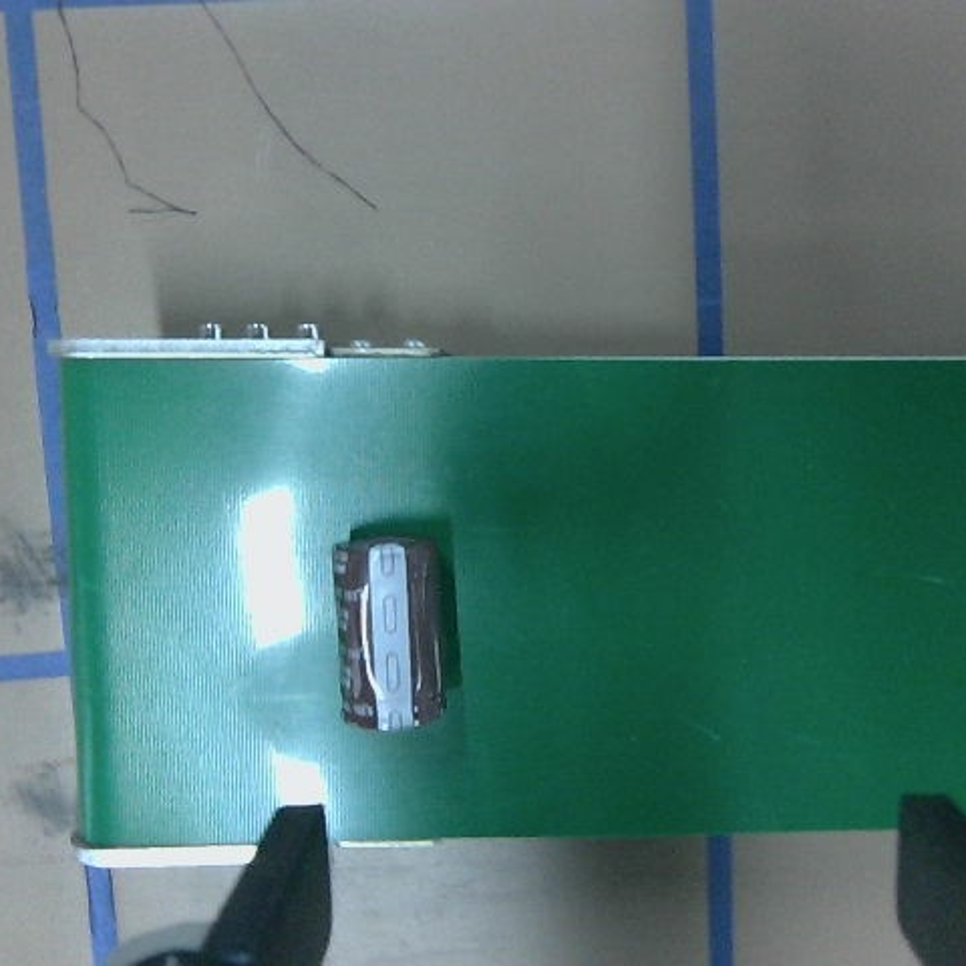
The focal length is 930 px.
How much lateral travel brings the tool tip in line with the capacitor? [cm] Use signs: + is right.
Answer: -5.6
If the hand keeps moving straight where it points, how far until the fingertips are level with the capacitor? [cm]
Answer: 12.1
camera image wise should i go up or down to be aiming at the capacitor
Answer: up
